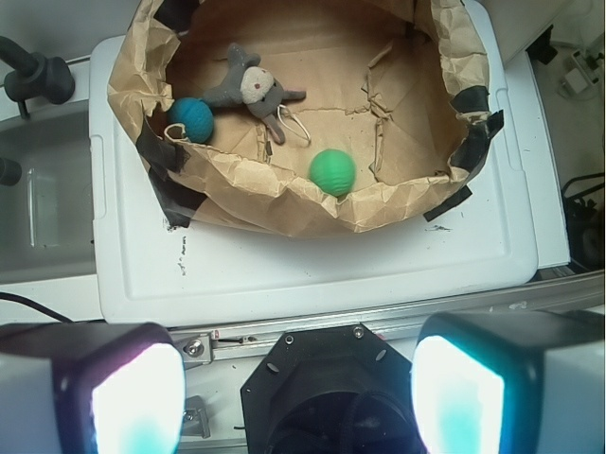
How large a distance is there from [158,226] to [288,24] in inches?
8.90

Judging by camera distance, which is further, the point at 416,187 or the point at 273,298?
the point at 273,298

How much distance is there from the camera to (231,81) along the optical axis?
264mm

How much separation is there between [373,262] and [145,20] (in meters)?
0.258

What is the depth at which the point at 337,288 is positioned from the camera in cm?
28.4

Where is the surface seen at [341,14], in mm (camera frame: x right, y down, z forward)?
(50, -204, 282)

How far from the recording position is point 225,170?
18.3cm

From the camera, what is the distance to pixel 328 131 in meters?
0.290

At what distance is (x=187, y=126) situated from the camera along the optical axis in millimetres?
258

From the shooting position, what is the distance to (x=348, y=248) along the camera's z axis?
286 mm

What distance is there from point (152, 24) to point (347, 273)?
0.803ft

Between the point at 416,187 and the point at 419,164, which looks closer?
the point at 416,187

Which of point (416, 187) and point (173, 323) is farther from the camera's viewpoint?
point (173, 323)

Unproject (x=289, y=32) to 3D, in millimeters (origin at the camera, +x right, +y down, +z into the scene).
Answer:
(1, -189, 288)

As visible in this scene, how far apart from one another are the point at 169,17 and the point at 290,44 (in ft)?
0.409

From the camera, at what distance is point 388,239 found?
28.7cm

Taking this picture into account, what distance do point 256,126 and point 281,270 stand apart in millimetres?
136

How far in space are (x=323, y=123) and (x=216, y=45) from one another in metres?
0.126

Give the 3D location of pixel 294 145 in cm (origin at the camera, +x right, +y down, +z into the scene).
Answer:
(0.6, -8.0, 28.8)

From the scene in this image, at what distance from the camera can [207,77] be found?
0.955 ft

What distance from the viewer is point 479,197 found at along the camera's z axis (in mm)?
292
